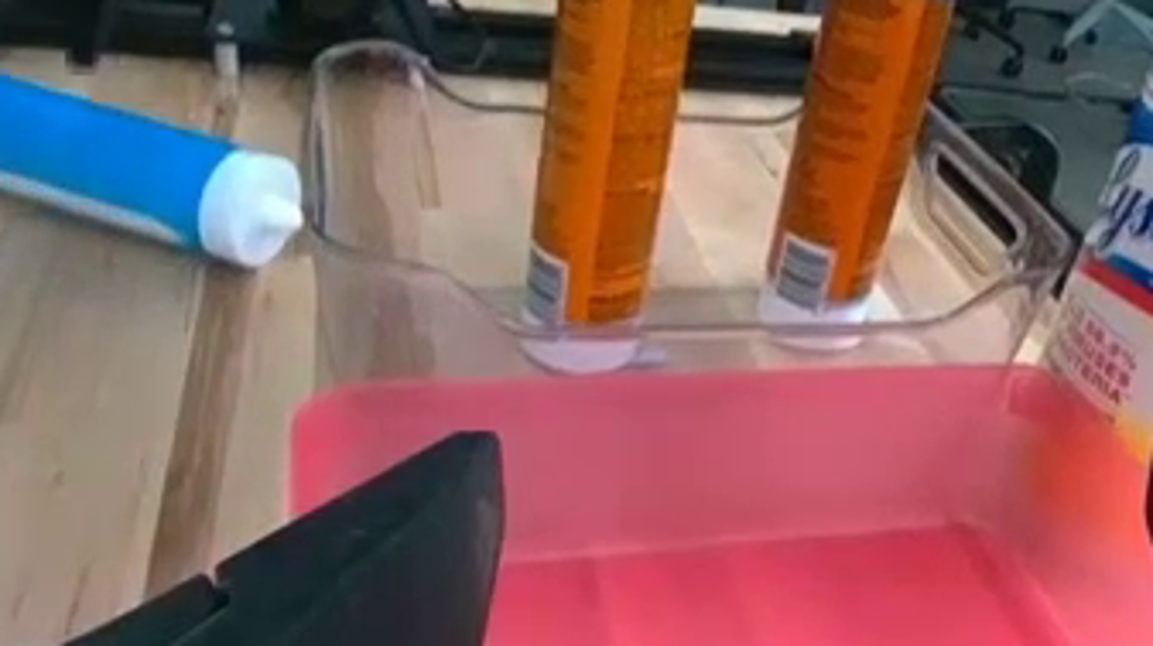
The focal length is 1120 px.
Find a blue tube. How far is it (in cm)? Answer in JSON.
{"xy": [32, 141], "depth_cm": 44.4}
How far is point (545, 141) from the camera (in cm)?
40.8
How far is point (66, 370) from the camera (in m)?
0.389
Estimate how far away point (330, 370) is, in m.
0.419
